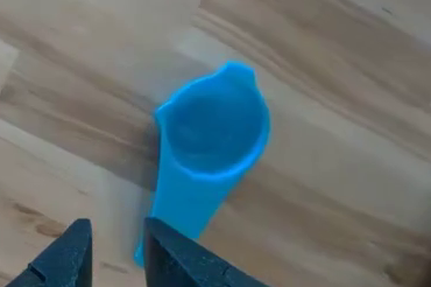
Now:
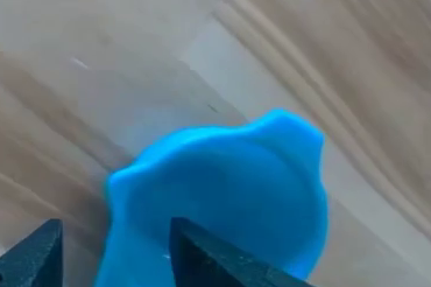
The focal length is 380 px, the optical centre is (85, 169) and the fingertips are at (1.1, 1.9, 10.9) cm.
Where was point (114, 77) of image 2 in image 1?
[143, 64]
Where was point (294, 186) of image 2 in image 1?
[245, 101]
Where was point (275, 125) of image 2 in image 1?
[227, 70]
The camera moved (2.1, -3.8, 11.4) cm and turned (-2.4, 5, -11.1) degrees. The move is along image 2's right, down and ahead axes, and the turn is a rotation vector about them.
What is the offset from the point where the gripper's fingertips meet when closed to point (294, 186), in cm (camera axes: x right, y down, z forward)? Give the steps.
In image 1: (245, 101)
Lens distortion: small
Corrected for the turn = (245, 101) rotated by (2.4, -5, 11.1) degrees = (220, 115)
Parallax in x = 220 - 294 = -74 px
Pixels from centre = 220 - 85 = 135 px
Depth = (focal length × move right - pixels from centre × move ahead) / parallax = (380 × 2.1 - 135 × 11.4) / (-74) = (798 - 1539) / (-74) = -741 / (-74) = 10.0 cm
Right of the camera = (x - centre x) × depth / focal length = (294 - 85) × 10.0 / 380 = 5.5 cm
Down from the camera = (y - centre y) × depth / focal length = (186 - 169) × 10.0 / 380 = 0.4 cm
From the fingertips = (right, down, depth) - fingertips = (5.5, 0.4, 10.0) - (1.1, 1.9, 10.9) = (4.4, -1.5, -0.9) cm
Is that point where the fingertips would close? maybe
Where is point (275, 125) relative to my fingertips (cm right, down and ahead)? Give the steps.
In image 1: (227, 70)
Lens distortion: small
Corrected for the turn = (227, 70) rotated by (2.4, -5, 11.1) degrees = (209, 82)
Parallax in x = 209 - 275 = -66 px
Pixels from centre = 209 - 85 = 124 px
Depth = (focal length × move right - pixels from centre × move ahead) / parallax = (380 × 2.1 - 124 × 11.4) / (-66) = (798 - 1413.6) / (-66) = -615.6 / (-66) = 9.3 cm
Right of the camera = (x - centre x) × depth / focal length = (275 - 85) × 9.3 / 380 = 4.7 cm
Down from the camera = (y - centre y) × depth / focal length = (125 - 169) × 9.3 / 380 = -1.1 cm
From the fingertips = (right, down, depth) - fingertips = (4.7, -1.1, 9.3) - (1.1, 1.9, 10.9) = (3.6, -3.0, -1.6) cm
Is that point where the fingertips would close? no
